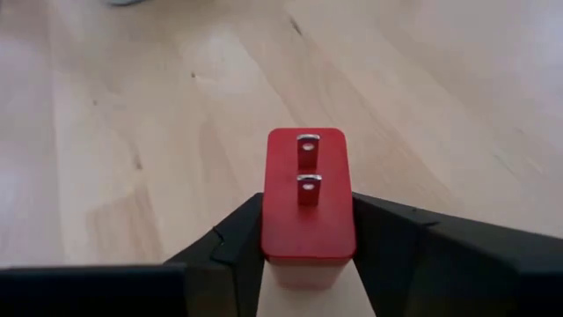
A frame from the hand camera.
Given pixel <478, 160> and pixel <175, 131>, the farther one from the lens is pixel <175, 131>.
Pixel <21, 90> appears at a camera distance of 217 mm.
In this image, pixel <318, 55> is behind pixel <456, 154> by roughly 52 mm.
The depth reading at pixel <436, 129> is 171 mm.
